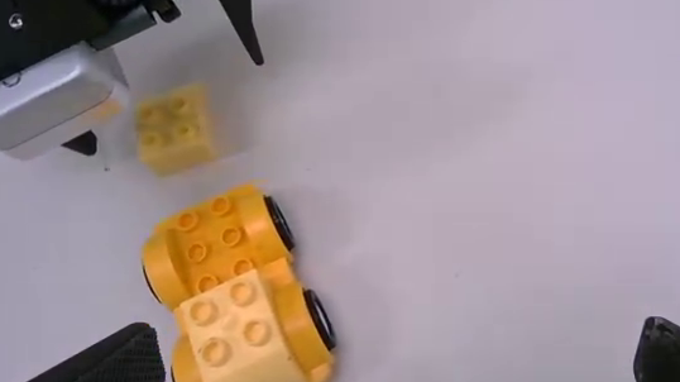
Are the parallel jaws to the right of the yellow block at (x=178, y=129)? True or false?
True
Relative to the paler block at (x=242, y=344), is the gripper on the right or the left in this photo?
Right
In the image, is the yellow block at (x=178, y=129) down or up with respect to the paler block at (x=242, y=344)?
Up
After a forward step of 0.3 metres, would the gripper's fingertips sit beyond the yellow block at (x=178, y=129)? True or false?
True
